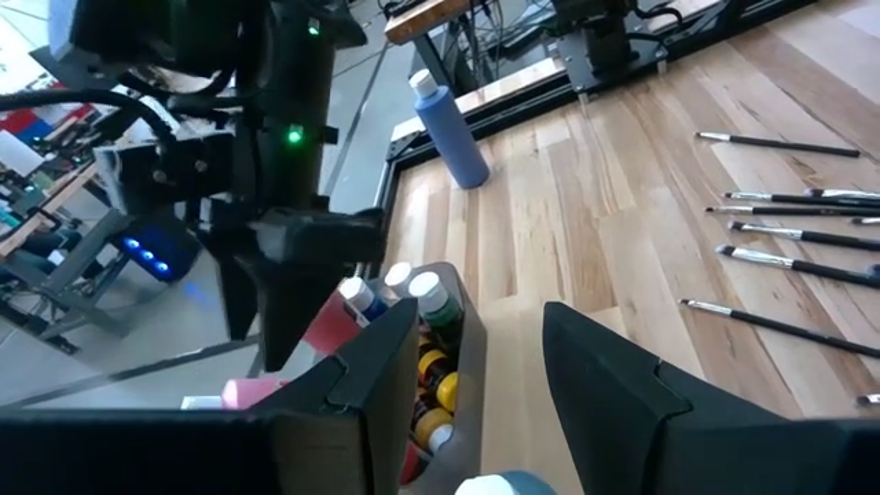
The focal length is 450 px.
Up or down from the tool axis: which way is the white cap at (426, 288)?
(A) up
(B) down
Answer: B
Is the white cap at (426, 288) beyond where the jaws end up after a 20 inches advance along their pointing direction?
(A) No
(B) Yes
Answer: A
